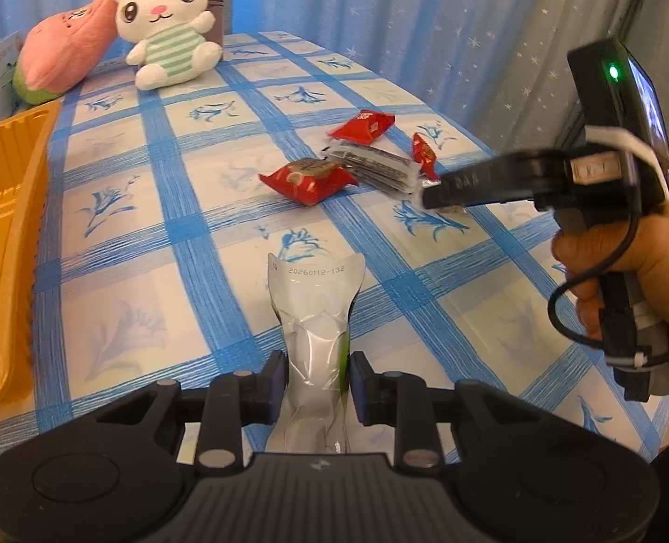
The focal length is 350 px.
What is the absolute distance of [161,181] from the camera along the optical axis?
259 millimetres

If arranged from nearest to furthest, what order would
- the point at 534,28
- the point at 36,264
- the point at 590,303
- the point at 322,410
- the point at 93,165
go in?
the point at 322,410 < the point at 590,303 < the point at 36,264 < the point at 93,165 < the point at 534,28

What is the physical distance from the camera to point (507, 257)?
0.881 ft

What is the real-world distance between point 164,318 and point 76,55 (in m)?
0.443

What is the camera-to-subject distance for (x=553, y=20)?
2.274 feet

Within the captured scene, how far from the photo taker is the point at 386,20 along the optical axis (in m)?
0.635

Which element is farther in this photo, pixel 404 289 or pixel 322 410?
pixel 404 289

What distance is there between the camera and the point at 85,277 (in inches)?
7.57

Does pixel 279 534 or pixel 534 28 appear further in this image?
pixel 534 28

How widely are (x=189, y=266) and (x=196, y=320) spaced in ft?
0.135

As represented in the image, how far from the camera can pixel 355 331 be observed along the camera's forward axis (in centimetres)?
20.5

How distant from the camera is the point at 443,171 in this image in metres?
0.333

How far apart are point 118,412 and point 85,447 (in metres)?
0.020

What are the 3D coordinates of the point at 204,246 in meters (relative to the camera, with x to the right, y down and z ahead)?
(-0.088, -0.017, 0.226)

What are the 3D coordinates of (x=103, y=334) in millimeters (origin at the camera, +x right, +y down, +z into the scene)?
(-136, 37, 172)

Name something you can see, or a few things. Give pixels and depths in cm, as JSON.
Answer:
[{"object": "silver-and-green snack pouch", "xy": [315, 315], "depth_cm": 15.4}]

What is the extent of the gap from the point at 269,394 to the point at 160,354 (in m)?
0.111

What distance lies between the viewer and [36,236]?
0.188 m
